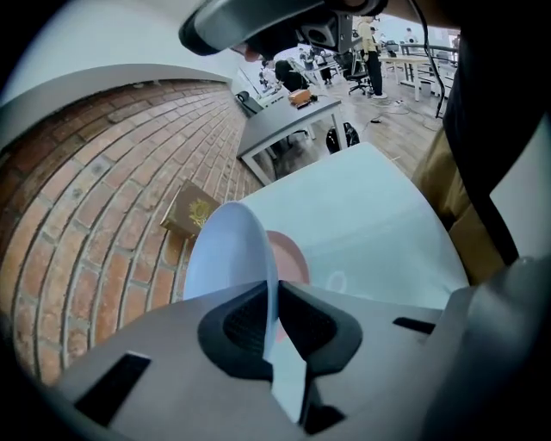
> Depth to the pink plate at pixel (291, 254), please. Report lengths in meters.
The depth is 0.288 meters.
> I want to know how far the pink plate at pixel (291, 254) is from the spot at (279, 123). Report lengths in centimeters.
About 98.3 centimeters.
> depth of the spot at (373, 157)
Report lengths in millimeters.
It's about 314 millimeters away.
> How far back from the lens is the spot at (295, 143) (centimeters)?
About 214.7 centimeters from the camera.
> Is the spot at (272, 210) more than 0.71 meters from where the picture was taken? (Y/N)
N.
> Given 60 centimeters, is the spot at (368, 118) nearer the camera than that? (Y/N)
N.
